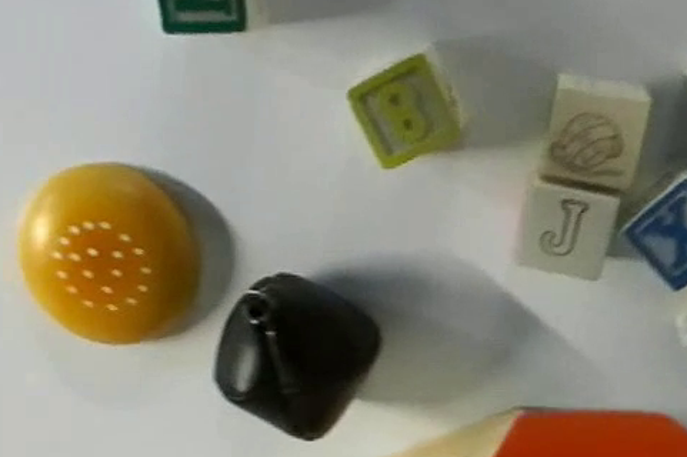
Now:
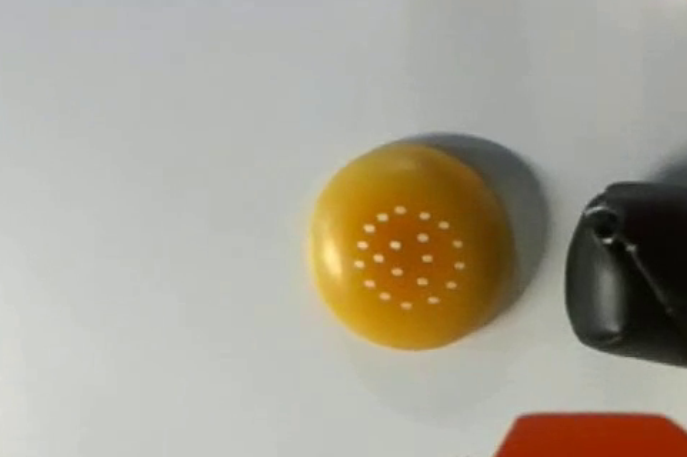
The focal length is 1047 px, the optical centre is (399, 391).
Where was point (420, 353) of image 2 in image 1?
[94, 345]
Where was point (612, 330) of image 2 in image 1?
[239, 390]
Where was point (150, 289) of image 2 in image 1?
out of view
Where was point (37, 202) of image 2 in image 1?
out of view
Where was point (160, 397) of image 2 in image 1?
out of view
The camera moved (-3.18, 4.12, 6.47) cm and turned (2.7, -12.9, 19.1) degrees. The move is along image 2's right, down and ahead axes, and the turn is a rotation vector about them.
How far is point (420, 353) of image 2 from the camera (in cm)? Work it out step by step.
Same point in image 1: (94, 345)
Lens distortion: small
Corrected for the turn = (94, 345) rotated by (-2.7, 12.9, -19.1) degrees = (343, 455)
Disparity in y = 455 - 353 = 102 px
Pixels from centre = 455 - 391 = 64 px
Depth = (focal length · move down - pixels from centre · move ahead) / disparity = (1047 · 4.12 - 64 · 6.47) / 102 = (4313.64 - 414.08) / 102 = 3899.56 / 102 = 38.2 cm
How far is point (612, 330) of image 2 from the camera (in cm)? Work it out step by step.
Same point in image 1: (239, 390)
Lens distortion: small
Corrected for the turn = (239, 390) rotated by (-2.7, 12.9, -19.1) degrees = (488, 452)
Disparity in x = 488 - 612 = -124 px
Pixels from centre = 488 - 399 = 89 px
Depth = (focal length · move right - pixels from centre · move ahead) / disparity = (1047 · (-3.18) - 89 · 6.47) / (-124) = (-3329.46 - 575.83) / (-124) = -3905.29 / (-124) = 31.5 cm
